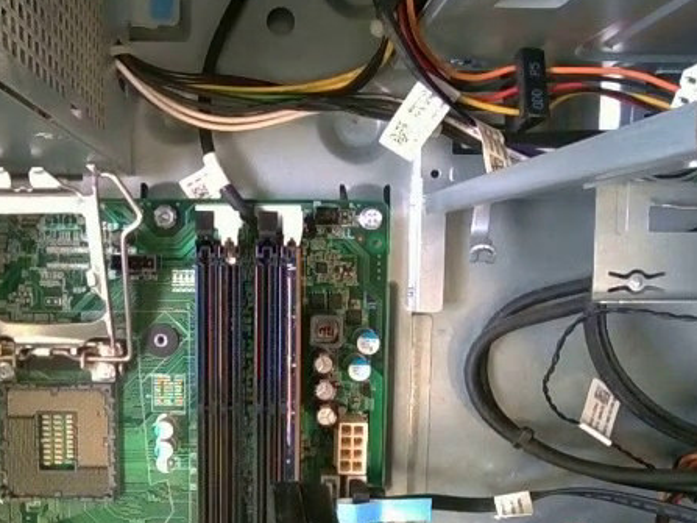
The open processor socket is roughly 41 mm across.
The estimated depth of the ram from the camera is 210 mm.
A string stretched from the ram at x=289, y=369 to the open processor socket at x=56, y=447 would measure 89 mm.
